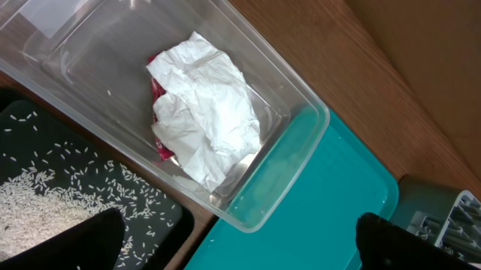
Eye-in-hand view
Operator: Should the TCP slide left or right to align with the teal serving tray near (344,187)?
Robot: That's right.
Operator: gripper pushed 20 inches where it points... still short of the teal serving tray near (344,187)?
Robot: no
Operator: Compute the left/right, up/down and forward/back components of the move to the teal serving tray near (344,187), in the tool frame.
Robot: It's 7.6 inches to the right, 8.5 inches down and 11.7 inches forward in the gripper's frame.
